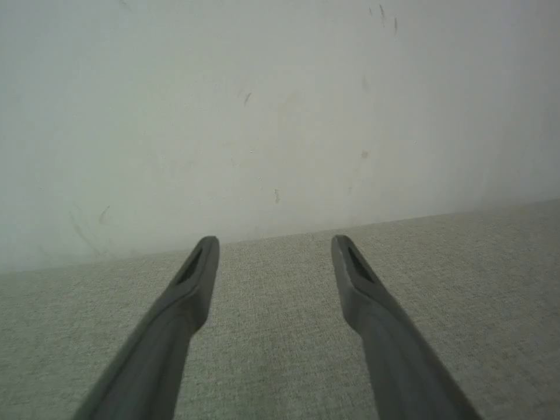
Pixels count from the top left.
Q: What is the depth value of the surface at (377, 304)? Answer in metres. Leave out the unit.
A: 0.07
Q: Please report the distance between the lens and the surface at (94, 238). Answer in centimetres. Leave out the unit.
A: 36
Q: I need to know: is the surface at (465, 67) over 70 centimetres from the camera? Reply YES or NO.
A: NO.
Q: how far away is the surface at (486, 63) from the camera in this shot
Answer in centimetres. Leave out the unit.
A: 35
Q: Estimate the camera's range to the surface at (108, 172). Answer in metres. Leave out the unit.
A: 0.32
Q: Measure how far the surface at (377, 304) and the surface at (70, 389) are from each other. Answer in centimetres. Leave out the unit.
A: 19
